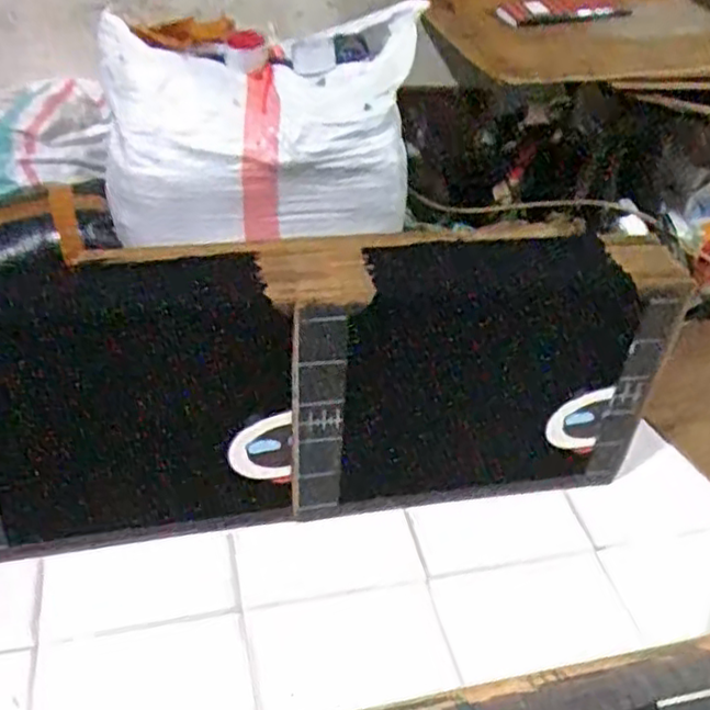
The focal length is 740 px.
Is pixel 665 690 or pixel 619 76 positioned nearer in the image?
pixel 665 690

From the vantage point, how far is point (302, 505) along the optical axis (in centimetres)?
169.1

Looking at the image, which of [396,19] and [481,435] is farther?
[481,435]

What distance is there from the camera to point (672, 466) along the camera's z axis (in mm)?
1931

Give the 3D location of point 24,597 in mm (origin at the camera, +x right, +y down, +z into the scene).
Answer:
(-687, 504, 1521)

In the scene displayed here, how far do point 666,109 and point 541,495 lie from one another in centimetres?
96.8

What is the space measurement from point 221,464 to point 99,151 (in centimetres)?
75.0

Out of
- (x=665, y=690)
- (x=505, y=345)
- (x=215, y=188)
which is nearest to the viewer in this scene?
(x=665, y=690)

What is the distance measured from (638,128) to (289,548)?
130.4 cm

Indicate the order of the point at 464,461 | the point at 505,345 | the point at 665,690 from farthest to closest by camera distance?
the point at 464,461 > the point at 505,345 > the point at 665,690

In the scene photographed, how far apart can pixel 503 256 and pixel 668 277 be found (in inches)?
13.84

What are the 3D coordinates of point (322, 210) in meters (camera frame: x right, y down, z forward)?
(-0.067, -0.294, 1.504)

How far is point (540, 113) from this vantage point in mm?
1793

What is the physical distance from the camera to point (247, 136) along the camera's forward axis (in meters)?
1.326

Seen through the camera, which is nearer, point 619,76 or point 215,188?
point 215,188

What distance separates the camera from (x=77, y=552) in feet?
5.233

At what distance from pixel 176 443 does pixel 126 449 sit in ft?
0.354

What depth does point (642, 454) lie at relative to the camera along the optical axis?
1.933 meters

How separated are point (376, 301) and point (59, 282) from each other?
0.618 m

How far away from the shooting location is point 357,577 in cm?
163.4

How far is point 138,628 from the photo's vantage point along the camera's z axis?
1487mm

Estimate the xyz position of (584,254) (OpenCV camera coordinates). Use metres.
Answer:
(0.456, -0.201, 1.489)

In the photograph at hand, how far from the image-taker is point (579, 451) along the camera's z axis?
5.769 ft
